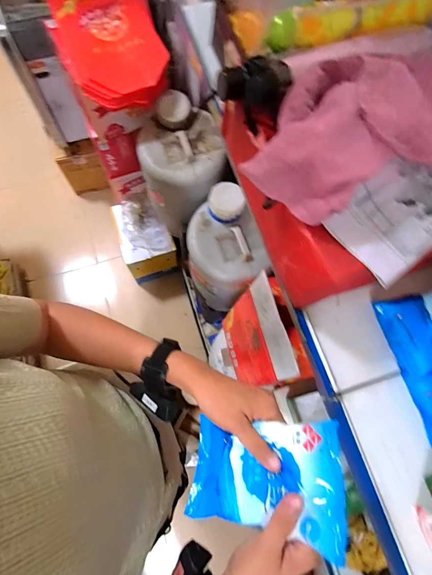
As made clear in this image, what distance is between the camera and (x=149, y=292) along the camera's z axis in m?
1.57

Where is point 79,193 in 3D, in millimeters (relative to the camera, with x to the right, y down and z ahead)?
(-775, -522, 1670)

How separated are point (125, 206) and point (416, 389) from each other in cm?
122.0

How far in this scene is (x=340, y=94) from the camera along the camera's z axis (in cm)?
33.3

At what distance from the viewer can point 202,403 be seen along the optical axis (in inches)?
12.94

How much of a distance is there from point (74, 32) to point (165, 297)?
3.449 feet

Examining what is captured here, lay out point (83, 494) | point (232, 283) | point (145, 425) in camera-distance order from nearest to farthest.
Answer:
point (83, 494)
point (145, 425)
point (232, 283)

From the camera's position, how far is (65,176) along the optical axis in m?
1.57

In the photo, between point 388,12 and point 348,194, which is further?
point 388,12

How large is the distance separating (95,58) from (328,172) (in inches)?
33.49

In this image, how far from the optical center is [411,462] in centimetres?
45.5

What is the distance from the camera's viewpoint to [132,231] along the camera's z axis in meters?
1.31

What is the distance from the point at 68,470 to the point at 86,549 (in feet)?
0.21

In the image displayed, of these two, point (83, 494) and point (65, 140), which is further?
point (65, 140)

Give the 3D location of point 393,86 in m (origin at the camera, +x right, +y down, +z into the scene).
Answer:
(0.193, -0.219, 0.355)

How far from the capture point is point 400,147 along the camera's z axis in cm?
35.4

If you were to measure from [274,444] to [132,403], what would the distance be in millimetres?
203

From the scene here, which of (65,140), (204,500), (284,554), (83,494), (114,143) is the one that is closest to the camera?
(83,494)

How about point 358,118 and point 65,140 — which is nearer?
point 358,118

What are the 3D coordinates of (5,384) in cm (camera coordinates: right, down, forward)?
(-16.4, 7.6, 21.6)

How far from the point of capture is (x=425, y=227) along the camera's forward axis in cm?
40.4

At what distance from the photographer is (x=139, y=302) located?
1.57 meters

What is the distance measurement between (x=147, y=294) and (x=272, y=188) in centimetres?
127.1
